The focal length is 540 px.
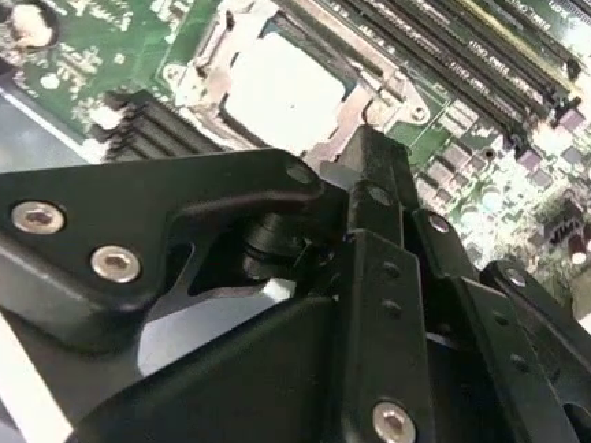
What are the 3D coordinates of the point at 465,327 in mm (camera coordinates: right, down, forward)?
(29, 18, 90)

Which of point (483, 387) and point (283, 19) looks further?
point (283, 19)

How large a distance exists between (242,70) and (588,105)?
0.13m

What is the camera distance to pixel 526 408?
7.3 centimetres

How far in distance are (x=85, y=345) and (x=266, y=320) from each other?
0.02 metres

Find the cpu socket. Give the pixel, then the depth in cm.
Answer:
(293, 79), 21.6 cm

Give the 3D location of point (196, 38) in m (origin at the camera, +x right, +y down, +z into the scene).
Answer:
(-0.042, -0.078, 0.230)

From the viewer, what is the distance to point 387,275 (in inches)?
3.51

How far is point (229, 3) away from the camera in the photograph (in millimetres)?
211

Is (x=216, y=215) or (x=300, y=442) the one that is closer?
(x=300, y=442)

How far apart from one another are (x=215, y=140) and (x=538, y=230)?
0.488 feet

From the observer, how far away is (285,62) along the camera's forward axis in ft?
0.70

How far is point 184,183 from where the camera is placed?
0.09m

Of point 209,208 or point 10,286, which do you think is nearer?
point 10,286

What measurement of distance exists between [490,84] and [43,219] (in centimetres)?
16.7

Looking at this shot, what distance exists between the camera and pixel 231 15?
0.21 meters

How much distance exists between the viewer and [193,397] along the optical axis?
6.5cm

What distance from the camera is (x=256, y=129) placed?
234 mm
